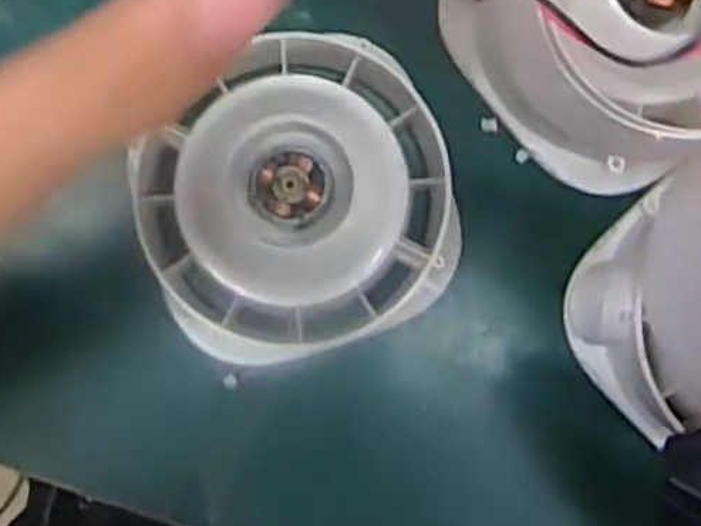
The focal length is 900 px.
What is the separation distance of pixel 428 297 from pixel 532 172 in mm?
75

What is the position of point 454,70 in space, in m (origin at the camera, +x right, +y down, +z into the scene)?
(0.048, -0.090, 0.420)

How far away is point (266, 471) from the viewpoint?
0.41 m

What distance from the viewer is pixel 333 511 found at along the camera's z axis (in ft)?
1.36

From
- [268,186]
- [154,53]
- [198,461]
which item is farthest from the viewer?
[198,461]

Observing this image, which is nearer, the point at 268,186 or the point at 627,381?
the point at 268,186

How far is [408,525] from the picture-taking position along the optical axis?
0.42m

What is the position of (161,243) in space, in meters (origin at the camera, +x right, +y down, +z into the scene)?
(-0.080, -0.008, 0.378)

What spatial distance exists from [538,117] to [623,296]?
9.1 centimetres

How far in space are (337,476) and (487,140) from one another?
0.17m

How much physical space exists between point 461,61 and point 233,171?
129 mm

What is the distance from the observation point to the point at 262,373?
0.41m

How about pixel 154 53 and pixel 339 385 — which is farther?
pixel 339 385

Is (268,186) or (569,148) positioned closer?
(268,186)

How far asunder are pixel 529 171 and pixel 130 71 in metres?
0.31

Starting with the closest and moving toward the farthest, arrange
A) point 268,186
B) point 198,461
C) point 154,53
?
point 154,53
point 268,186
point 198,461

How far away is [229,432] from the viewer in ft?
1.34

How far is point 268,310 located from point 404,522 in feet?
0.38

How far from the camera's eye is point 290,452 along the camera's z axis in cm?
41.4

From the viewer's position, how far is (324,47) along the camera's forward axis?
1.222ft

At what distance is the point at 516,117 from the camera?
41.5cm

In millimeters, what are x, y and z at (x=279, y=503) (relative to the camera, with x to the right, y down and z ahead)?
(-32, 108, 412)

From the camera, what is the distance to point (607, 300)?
38.1cm
